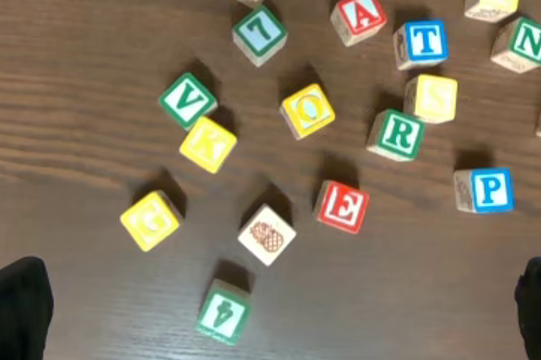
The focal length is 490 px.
Width across the plain yellowish cube near (151, 218), please. Give it in centimetres. Format: JSON
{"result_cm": 3.4}

Can I get the width of the green cube near (189, 100)? Give it in centimetres. Format: JSON
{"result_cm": 2.9}

